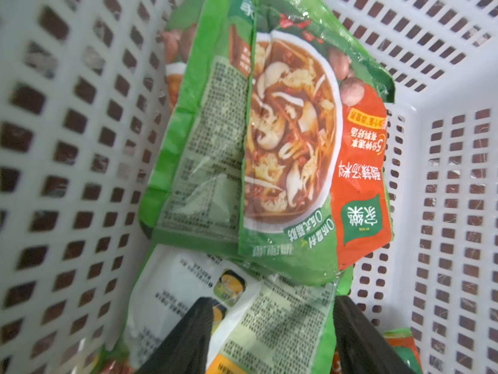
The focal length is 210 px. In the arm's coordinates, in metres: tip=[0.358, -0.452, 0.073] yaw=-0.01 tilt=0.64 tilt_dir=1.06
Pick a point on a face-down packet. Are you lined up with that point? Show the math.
Face-down packet: pixel (243, 311)
Going straight down, the gripper lands at: (253, 279)
Offset right in the picture ≈ -0.007 m
Offset up in the picture ≈ -0.016 m
Picture right, in the arm's axes = (cos(yaw), sin(yaw)) = (cos(-0.01), sin(-0.01)) = (1.000, -0.010)
Picture up, in the arm's axes = (-sin(yaw), cos(yaw)) = (0.010, 1.000)
Move = offset right · picture right + offset up · picture up = -0.007 · (1.000, -0.010) + (-0.016) · (0.010, 1.000) = (-0.007, -0.016) m
New position = tip + move = (0.358, -0.452) + (-0.007, -0.016) = (0.351, -0.468) m
Distance to move = √((-0.007)² + (-0.016)²) = 0.017 m
Lined up (within 0.02 m)? 0.017 < 0.02, so yes
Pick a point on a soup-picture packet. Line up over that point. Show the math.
Soup-picture packet: pixel (298, 145)
Going straight down, the gripper lands at: (253, 279)
Offset right in the picture ≈ 0.021 m
Offset up in the picture ≈ 0.074 m
Picture right, in the arm's axes = (cos(yaw), sin(yaw)) = (cos(-0.01), sin(-0.01)) = (1.000, -0.010)
Picture up, in the arm's axes = (-sin(yaw), cos(yaw)) = (0.010, 1.000)
Move = offset right · picture right + offset up · picture up = 0.021 · (1.000, -0.010) + 0.074 · (0.010, 1.000) = (0.022, 0.074) m
New position = tip + move = (0.358, -0.452) + (0.022, 0.074) = (0.380, -0.378) m
Distance to move = √(0.022² + 0.074²) = 0.077 m
Lined up before moving (within 0.02 m)? 0.077 ≥ 0.02, so no
